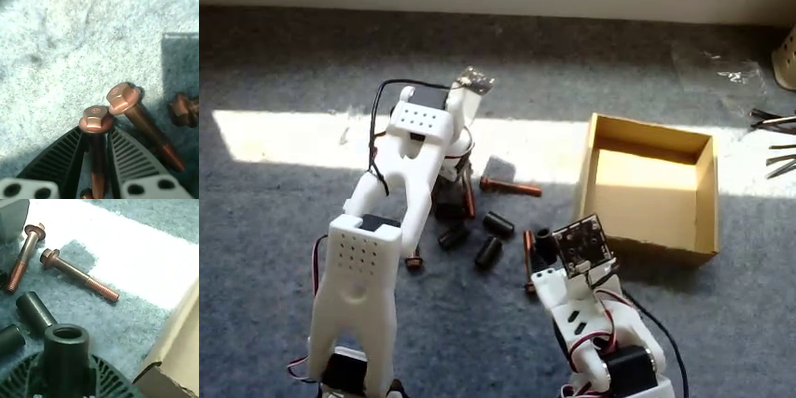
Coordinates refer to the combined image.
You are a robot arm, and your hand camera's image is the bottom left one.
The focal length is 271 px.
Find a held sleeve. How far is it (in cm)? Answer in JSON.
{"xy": [67, 345], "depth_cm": 10.7}
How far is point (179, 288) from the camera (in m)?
0.243
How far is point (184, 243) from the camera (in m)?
0.276
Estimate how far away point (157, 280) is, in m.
0.246
